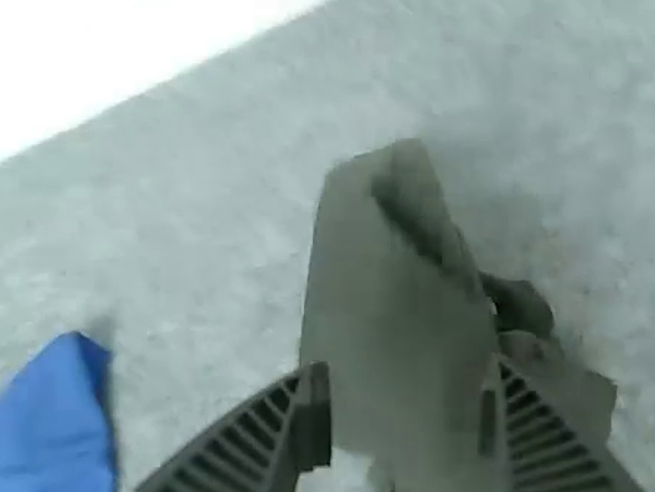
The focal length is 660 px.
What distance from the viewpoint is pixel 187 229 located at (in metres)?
0.388

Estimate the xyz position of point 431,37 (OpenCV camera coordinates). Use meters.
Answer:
(0.062, -0.124, 0.397)

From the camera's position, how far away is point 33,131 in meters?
0.435

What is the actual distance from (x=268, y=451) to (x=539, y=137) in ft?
0.979

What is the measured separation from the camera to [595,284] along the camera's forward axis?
324mm

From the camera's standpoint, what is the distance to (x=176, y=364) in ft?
1.176

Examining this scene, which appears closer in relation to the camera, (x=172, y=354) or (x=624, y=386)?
(x=624, y=386)

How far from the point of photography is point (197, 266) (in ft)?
1.238

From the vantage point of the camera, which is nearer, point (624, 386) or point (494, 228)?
point (624, 386)

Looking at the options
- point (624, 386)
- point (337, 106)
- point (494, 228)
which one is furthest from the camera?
point (337, 106)

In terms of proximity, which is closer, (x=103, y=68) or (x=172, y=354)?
(x=172, y=354)

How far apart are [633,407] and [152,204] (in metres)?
0.283

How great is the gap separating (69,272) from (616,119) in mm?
319

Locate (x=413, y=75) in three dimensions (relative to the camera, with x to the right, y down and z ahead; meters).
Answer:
(0.051, -0.100, 0.391)

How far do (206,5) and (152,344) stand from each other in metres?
0.210

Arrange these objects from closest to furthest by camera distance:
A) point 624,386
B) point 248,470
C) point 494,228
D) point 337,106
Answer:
point 248,470
point 624,386
point 494,228
point 337,106

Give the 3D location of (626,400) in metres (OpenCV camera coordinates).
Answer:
(0.140, 0.072, 0.301)

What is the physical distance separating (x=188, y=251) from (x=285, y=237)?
57 mm

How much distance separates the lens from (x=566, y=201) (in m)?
0.342

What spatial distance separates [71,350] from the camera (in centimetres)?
34.1

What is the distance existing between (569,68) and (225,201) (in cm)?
20.9

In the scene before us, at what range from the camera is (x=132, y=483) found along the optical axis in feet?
1.118

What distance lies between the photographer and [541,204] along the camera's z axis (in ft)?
1.131
